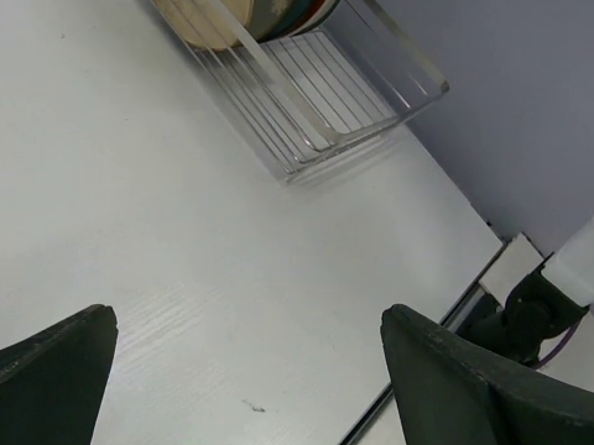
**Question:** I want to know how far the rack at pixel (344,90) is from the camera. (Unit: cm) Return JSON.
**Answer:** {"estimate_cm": 76.5}

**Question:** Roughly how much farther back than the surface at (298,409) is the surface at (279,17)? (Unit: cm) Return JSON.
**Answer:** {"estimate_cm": 12.2}

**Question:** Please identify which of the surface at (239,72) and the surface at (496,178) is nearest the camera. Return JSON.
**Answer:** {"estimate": "surface at (239,72)"}

